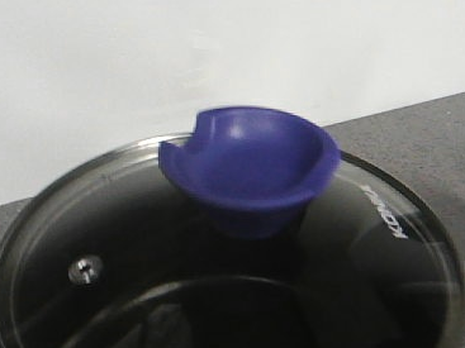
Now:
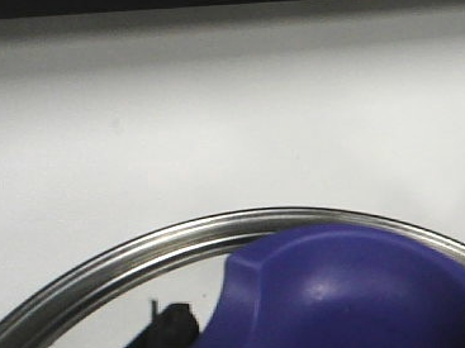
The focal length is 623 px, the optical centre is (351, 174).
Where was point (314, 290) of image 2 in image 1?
moved
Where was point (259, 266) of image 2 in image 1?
moved
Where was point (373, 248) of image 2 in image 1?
moved
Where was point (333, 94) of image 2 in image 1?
out of view
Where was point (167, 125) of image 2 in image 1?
out of view
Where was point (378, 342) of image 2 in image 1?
moved
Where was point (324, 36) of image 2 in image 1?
out of view
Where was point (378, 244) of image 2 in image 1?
moved
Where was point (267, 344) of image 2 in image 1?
moved
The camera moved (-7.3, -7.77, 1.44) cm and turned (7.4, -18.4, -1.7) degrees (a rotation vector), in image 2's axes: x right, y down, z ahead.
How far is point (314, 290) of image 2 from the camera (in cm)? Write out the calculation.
Same point in image 1: it moved, so can't triangulate
Estimated depth ~ 11.6 cm
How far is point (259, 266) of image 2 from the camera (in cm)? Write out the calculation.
Same point in image 1: it moved, so can't triangulate
Estimated depth ~ 11.2 cm
